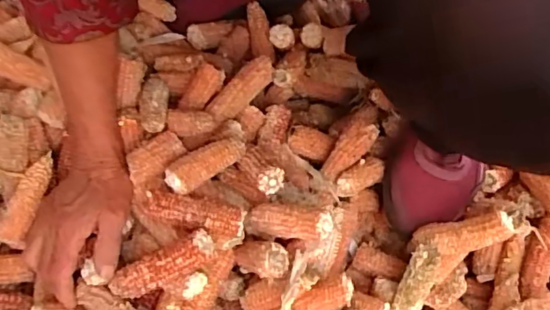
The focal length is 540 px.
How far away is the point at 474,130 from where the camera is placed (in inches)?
9.37

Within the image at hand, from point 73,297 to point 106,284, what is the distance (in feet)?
0.103

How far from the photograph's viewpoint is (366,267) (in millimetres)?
572

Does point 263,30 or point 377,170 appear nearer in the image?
point 377,170

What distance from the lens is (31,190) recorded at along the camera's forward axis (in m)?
0.549

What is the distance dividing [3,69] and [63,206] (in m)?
0.166

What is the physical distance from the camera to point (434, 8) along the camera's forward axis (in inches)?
9.38

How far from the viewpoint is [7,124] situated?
536 millimetres

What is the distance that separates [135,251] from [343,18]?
1.351 ft

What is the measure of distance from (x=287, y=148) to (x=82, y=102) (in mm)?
210

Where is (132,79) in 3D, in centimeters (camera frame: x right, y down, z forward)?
(-13.8, -7.4, 55.2)

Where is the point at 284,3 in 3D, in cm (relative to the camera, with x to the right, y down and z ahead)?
(1.6, -19.9, 71.8)

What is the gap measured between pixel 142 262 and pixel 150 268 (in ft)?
0.037

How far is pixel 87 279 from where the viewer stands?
51.6 centimetres

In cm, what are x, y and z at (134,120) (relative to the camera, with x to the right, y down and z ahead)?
(-13.5, -3.3, 54.4)

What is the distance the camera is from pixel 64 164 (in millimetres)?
584

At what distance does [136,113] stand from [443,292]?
1.172ft

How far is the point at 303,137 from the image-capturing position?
591 millimetres

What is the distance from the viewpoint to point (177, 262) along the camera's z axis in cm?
47.5
